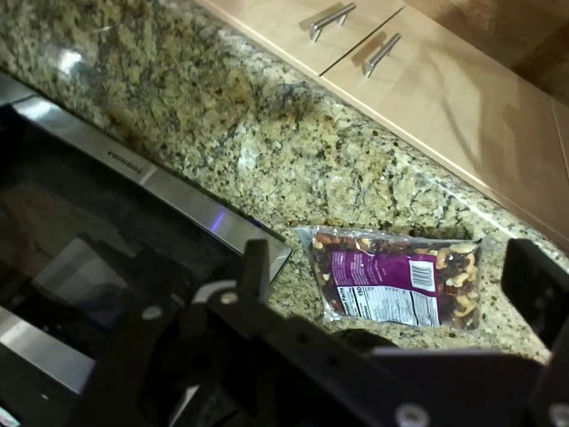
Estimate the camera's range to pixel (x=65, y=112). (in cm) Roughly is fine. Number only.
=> 57
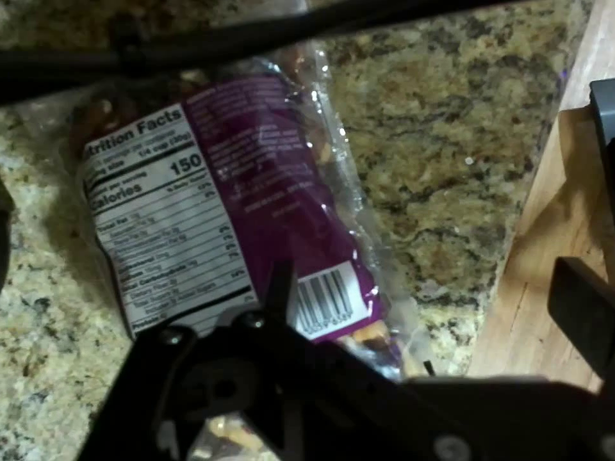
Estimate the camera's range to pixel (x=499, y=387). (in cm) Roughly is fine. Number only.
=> 9
